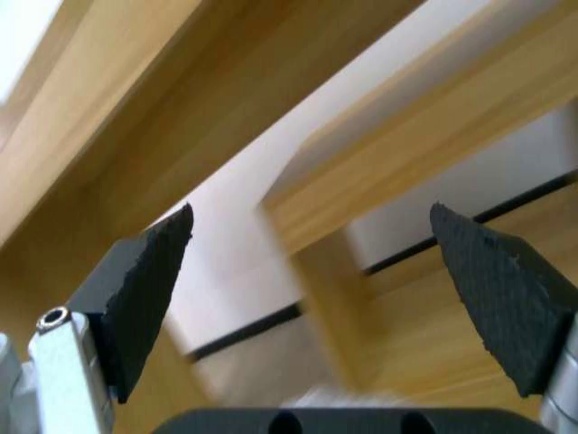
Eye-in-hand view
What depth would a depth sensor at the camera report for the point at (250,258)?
Estimated at 1.074m.
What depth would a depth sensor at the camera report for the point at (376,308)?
Estimated at 0.785m.
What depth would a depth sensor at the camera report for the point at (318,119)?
Estimated at 0.884m.
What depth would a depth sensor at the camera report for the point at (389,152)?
Estimated at 0.430m.
